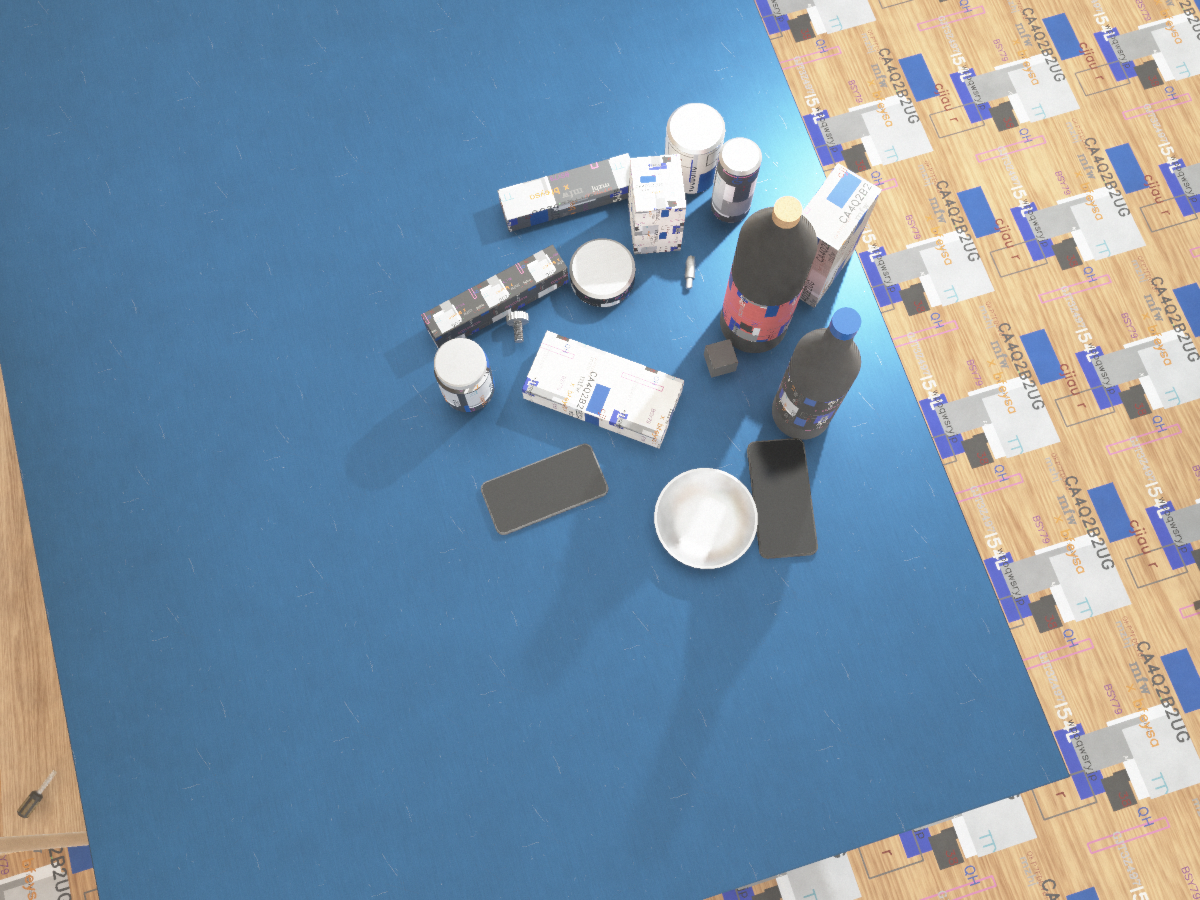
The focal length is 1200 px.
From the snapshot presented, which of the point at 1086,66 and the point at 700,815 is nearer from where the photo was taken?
the point at 700,815

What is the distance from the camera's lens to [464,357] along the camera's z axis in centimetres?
144.6

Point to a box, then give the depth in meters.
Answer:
(602, 389), 1.497 meters

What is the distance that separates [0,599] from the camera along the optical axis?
2.089m

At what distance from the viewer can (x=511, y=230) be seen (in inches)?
62.79

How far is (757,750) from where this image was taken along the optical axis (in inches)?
55.54

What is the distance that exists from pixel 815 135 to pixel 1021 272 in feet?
1.551

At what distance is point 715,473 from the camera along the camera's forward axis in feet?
4.854

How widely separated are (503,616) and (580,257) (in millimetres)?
468

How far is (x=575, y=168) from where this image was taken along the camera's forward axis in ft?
5.196

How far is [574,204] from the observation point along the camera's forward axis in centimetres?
158.0

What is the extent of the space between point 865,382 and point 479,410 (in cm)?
49.4

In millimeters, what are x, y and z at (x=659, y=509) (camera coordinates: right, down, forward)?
(73, 73, 1469)

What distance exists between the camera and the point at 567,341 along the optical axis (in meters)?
1.515

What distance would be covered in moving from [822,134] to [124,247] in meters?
1.346

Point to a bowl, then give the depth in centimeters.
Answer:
[706,518], 148.4 centimeters

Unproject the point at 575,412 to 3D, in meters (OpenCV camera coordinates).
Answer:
(-0.031, -0.047, 1.504)

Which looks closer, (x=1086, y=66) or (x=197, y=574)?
(x=197, y=574)

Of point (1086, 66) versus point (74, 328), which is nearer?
point (74, 328)
